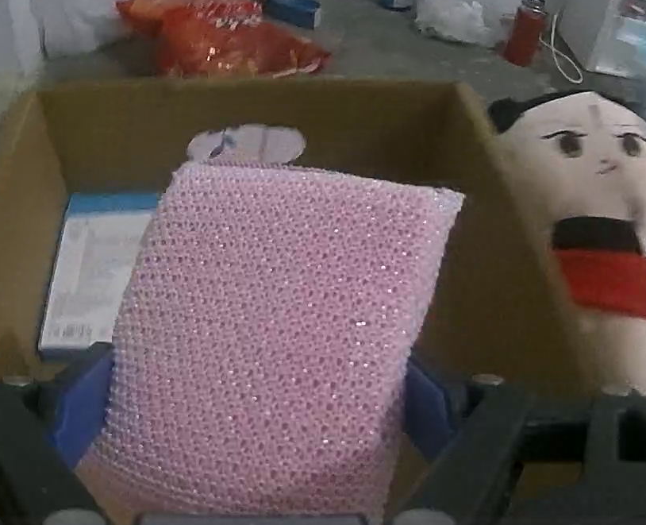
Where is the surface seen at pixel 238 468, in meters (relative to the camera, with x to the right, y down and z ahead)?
(-0.017, 0.042, 0.116)

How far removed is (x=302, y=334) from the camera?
4.95 inches

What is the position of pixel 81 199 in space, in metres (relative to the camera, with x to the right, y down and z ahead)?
(-0.171, -0.043, 0.395)

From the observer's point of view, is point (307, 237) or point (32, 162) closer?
point (307, 237)

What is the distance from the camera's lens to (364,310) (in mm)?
127

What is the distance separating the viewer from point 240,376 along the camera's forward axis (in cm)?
12.3

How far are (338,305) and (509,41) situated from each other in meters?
1.75

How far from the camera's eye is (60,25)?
134.6cm

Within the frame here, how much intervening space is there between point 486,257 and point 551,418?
22.4 centimetres

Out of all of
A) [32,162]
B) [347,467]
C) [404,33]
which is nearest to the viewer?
[347,467]

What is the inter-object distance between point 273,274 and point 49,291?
0.27 meters

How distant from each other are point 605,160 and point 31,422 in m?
0.37

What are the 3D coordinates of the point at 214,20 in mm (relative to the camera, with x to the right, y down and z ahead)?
(-246, -564, 1287)

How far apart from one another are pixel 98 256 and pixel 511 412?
12.81 inches

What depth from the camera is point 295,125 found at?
0.39 meters

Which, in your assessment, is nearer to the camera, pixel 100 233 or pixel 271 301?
pixel 271 301

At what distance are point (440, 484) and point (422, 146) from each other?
0.35 m

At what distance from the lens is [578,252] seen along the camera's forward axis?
0.34 metres

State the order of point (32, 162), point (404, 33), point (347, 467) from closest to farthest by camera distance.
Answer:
point (347, 467) → point (32, 162) → point (404, 33)

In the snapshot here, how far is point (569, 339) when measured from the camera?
235 millimetres

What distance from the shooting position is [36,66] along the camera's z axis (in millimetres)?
1384

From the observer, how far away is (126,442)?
12.0 centimetres

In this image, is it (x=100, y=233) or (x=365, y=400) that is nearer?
(x=365, y=400)
